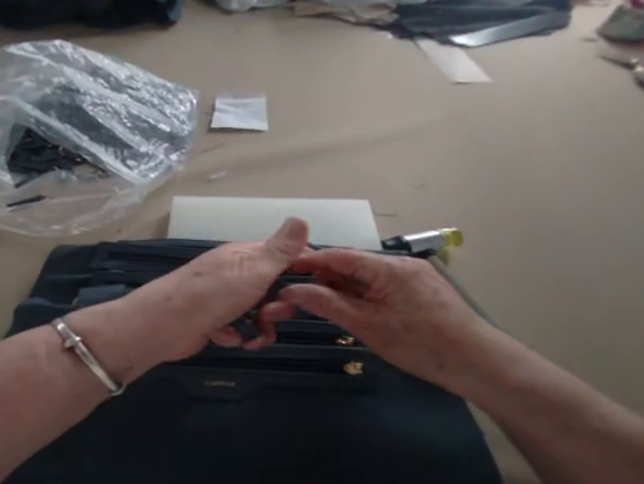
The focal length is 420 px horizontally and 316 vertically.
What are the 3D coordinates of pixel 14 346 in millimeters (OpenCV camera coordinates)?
(-135, 63, 163)

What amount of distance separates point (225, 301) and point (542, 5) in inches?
39.39

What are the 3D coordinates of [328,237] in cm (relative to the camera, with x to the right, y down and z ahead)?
(0.3, -0.7, 41.4)

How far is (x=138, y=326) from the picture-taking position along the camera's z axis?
0.603 feet

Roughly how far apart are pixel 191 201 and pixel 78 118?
0.476 ft

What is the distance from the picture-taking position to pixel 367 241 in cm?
42.0

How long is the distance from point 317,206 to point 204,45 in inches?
19.89

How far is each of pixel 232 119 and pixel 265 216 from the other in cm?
23.6

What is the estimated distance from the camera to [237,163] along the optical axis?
0.49m

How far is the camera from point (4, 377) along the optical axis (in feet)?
0.49

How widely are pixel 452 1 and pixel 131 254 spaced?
893 mm

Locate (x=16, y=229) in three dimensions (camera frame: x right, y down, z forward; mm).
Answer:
(-298, -15, 357)

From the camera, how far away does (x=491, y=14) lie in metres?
0.83

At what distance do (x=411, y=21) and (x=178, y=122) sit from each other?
0.58 meters

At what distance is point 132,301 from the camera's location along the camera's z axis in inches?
7.54

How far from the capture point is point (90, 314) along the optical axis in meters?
0.18

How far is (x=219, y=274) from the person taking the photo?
8.30 inches

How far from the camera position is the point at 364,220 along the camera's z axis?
0.44 meters
